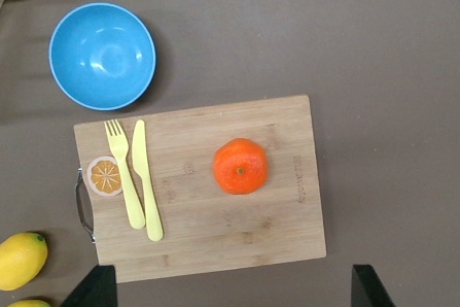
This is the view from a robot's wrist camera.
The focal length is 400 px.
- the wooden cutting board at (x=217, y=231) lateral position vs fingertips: left: 5.2 centimeters
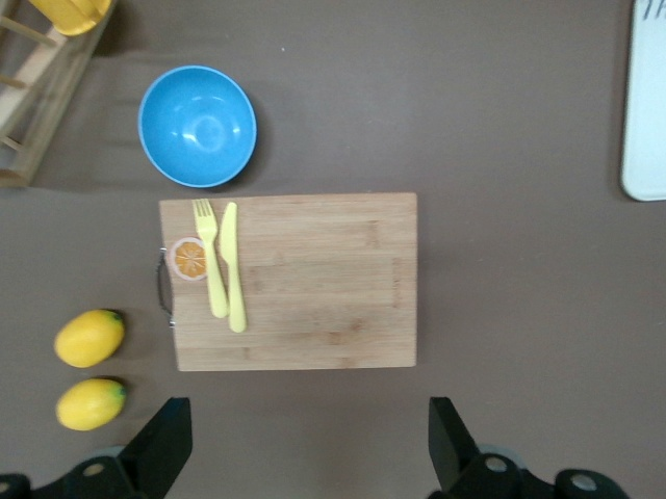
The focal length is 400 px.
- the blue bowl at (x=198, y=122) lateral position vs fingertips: left: 16.0 centimeters
